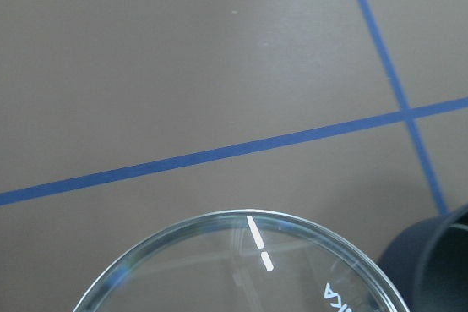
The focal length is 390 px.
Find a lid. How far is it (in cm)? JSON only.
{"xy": [292, 280], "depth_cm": 22.1}
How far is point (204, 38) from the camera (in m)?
0.367
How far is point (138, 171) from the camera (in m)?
0.335
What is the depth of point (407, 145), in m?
0.363
